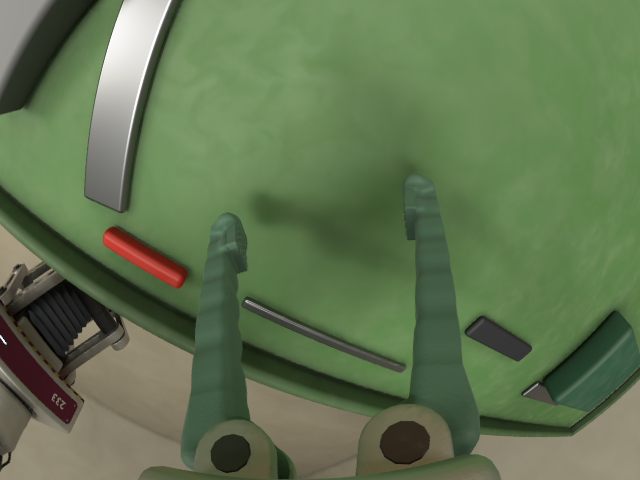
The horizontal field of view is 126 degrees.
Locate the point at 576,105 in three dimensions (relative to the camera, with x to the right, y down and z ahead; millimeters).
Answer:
(226, -119, 165)

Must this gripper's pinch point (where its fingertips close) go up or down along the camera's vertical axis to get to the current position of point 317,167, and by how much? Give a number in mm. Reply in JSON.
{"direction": "up", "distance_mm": 34}

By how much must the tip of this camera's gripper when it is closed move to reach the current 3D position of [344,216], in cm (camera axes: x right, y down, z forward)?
(1.8, 0.0, 4.8)

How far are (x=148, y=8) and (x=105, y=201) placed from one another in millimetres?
160

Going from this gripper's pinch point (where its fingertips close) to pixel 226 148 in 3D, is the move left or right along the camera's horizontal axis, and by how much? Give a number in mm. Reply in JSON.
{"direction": "left", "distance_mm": 68}

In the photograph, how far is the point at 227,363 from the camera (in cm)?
7.4

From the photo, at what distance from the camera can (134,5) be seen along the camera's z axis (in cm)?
12.8

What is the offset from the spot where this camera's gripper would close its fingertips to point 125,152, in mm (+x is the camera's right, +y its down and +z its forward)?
(-151, -50, 10)

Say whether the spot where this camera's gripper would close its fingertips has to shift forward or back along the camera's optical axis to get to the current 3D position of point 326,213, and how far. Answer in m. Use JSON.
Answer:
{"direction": "forward", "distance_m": 0.047}

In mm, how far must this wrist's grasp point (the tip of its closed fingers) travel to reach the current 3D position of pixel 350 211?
51

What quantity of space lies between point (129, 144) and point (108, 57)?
0.07m

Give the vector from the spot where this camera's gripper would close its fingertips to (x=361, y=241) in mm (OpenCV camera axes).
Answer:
(32, 19, 58)

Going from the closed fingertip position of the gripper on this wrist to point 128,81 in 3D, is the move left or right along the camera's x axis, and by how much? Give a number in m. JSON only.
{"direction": "left", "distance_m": 0.140}

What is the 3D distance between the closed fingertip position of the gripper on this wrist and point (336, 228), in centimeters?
5.5

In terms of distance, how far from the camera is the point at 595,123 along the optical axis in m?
0.17

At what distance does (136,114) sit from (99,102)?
39 mm

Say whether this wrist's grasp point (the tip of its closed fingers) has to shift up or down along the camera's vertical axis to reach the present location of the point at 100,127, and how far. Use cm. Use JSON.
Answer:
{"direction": "up", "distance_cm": 7.1}

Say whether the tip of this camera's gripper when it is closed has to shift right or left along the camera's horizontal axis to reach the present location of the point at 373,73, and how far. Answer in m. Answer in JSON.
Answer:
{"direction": "right", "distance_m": 0.035}

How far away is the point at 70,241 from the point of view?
9.13 inches

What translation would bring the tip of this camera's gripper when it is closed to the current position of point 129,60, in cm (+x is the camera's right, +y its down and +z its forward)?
(-13.8, -11.1, -2.3)
